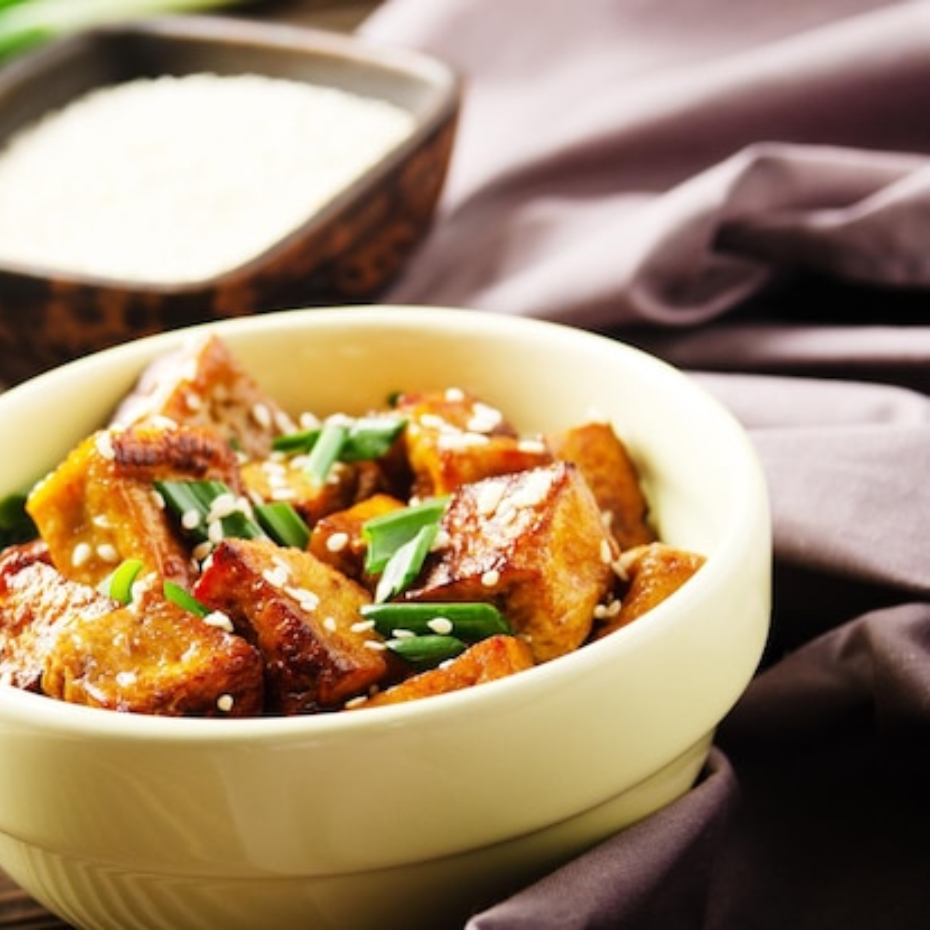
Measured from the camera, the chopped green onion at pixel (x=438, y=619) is 16.7 inches away.
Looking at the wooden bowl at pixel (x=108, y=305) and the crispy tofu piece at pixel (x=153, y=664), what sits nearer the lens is the crispy tofu piece.
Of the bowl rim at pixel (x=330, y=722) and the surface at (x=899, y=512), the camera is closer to the bowl rim at pixel (x=330, y=722).
